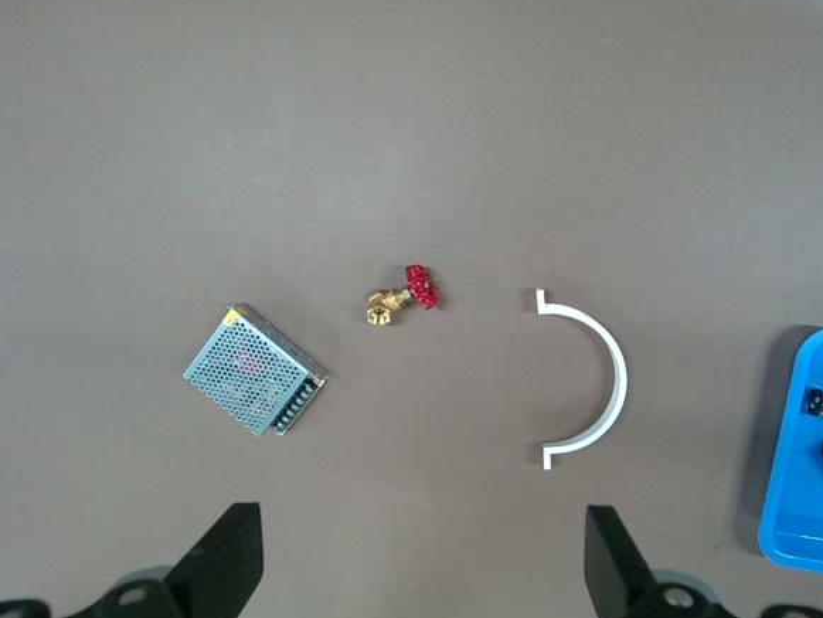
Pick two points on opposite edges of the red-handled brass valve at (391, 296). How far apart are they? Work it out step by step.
Real size ≈ 7.5 cm
Endpoints: (368, 305), (432, 282)
Size in pixels = √((432 − 368)² + (305 − 282)²) = 68 px
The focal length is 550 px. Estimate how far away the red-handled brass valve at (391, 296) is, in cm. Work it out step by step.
Distance from the camera = focal length × real size ÷ size in pixels = 550 × 7.5 ÷ 68 = 60.7 cm
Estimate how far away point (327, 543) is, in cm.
66.2
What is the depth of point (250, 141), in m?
0.601
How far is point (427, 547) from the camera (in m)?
0.653
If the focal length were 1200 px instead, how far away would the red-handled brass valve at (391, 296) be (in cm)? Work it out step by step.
Distance from the camera = focal length × real size ÷ size in pixels = 1200 × 7.5 ÷ 68 = 132.4 cm
